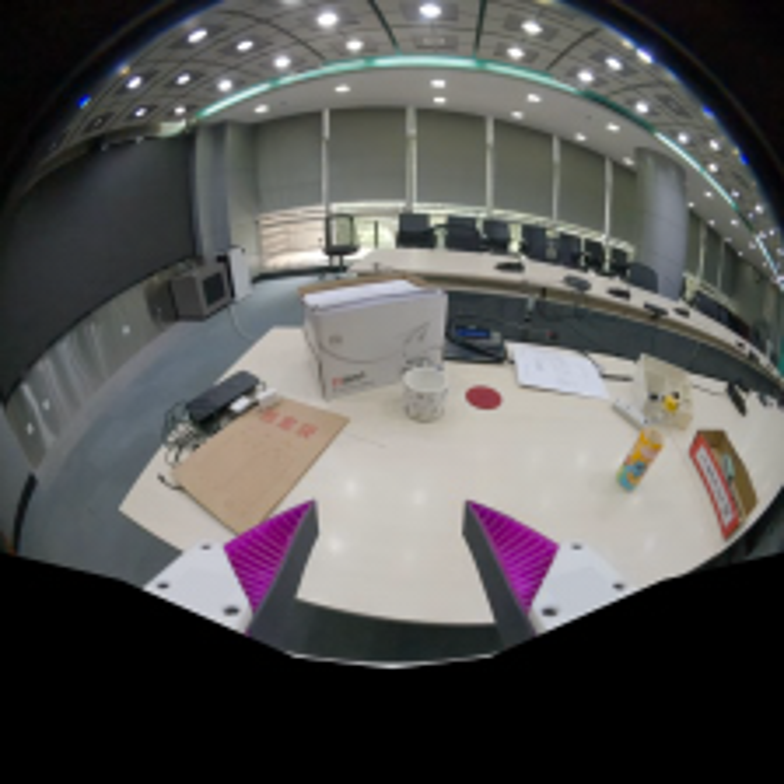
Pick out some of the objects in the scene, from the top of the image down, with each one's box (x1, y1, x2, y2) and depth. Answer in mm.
1. black office chair: [396, 214, 438, 248], 4327 mm
2. black office chair: [326, 214, 360, 270], 4663 mm
3. black office chair: [444, 217, 483, 252], 4074 mm
4. black office chair: [483, 220, 511, 256], 4447 mm
5. black office chair: [522, 224, 550, 262], 4257 mm
6. black office chair: [556, 234, 581, 270], 4047 mm
7. black office chair: [581, 242, 609, 276], 4546 mm
8. black office chair: [609, 248, 630, 280], 4605 mm
9. white cardboard box: [304, 280, 448, 399], 650 mm
10. white paper sheet: [304, 280, 430, 308], 784 mm
11. white paper sheet: [514, 346, 609, 399], 821 mm
12. white patterned mug: [402, 368, 448, 424], 698 mm
13. red round coaster: [466, 385, 500, 410], 721 mm
14. brown paper envelope: [175, 399, 346, 532], 515 mm

